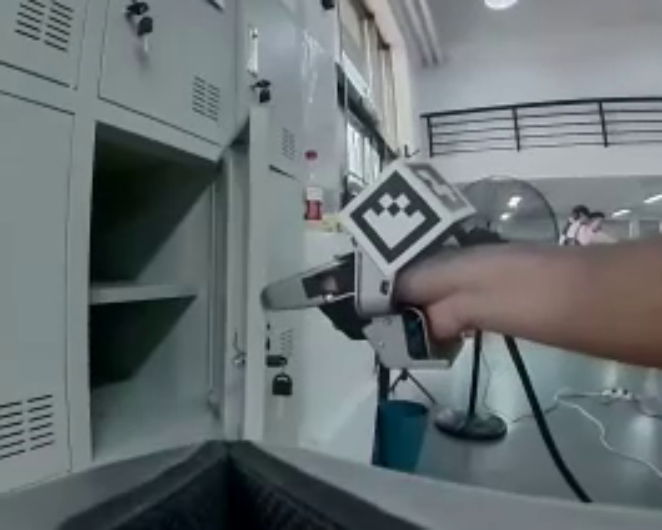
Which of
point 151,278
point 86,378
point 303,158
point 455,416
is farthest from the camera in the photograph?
point 455,416

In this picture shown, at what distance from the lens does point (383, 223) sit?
30.0 cm

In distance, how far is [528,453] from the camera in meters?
1.856

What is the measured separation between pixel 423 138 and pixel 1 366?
280.29 inches

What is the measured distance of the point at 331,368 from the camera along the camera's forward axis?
97.2 centimetres

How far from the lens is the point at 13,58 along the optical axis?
263 mm

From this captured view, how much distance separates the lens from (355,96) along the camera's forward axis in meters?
3.856

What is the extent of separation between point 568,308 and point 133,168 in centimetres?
71.7

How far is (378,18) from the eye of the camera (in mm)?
5196

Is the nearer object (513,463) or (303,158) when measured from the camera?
(303,158)

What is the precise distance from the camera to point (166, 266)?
661mm

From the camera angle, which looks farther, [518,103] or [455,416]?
[518,103]

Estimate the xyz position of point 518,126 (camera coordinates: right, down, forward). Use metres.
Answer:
(3.105, -2.179, 5.969)

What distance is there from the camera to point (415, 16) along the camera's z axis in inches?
216.64

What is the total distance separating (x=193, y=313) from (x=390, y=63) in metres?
6.427

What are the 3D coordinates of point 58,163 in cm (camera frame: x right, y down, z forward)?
(-28.6, -11.2, 32.6)

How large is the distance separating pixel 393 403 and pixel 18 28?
1.815m

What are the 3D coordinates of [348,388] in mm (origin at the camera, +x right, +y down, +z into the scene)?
(61, 366, 1120)

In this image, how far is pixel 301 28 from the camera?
3.061 ft

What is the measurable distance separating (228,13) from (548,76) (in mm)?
6608

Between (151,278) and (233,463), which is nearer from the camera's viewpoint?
(233,463)

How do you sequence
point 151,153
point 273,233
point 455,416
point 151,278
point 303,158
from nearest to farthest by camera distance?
1. point 151,153
2. point 151,278
3. point 273,233
4. point 303,158
5. point 455,416

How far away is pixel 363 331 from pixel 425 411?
1465 millimetres
